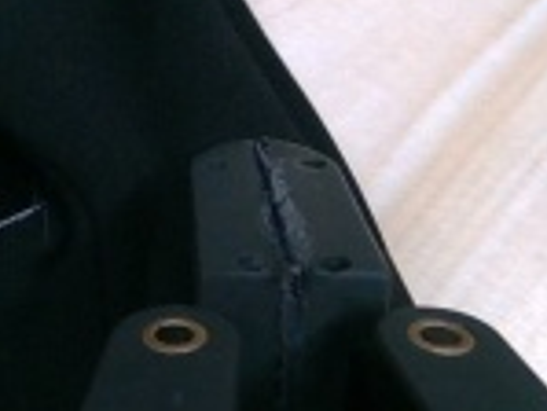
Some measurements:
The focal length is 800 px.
Estimate how far from the lens the point at (343, 394) is. 8.2 cm.
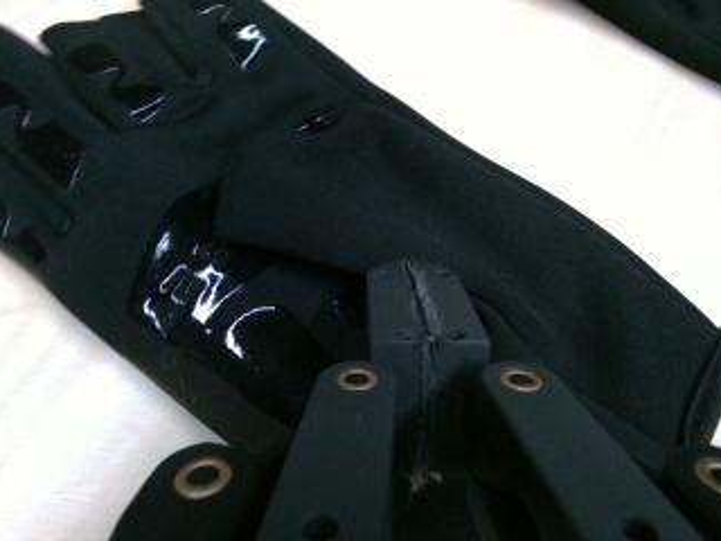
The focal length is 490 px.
Estimate how far from the lens the point at (28, 497) is. 10.3 cm.
